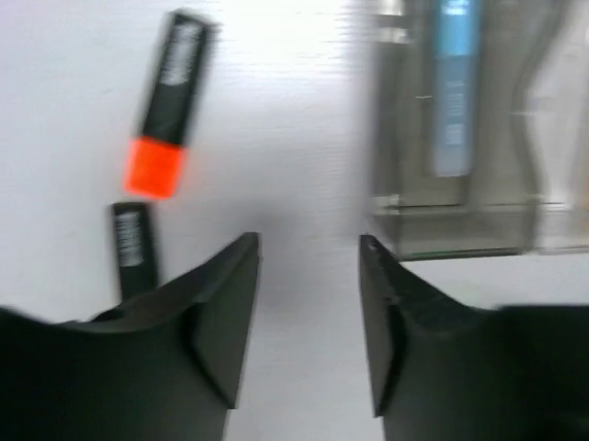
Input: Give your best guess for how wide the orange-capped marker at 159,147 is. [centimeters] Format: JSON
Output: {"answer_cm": 2.2}
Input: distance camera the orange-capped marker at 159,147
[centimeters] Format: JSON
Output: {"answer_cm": 22.8}
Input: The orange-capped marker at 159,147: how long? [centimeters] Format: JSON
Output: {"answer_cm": 10.4}
